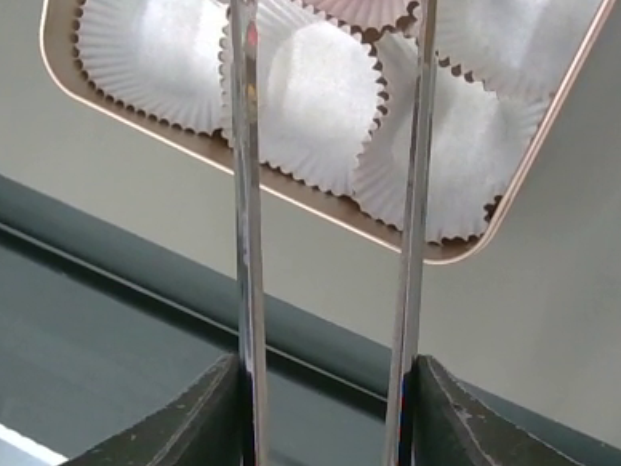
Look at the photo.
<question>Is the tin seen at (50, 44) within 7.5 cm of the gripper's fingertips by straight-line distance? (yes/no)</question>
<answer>No.</answer>
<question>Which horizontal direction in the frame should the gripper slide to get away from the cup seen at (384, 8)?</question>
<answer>Left.</answer>
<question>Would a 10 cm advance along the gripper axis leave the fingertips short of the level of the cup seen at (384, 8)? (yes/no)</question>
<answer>Yes.</answer>
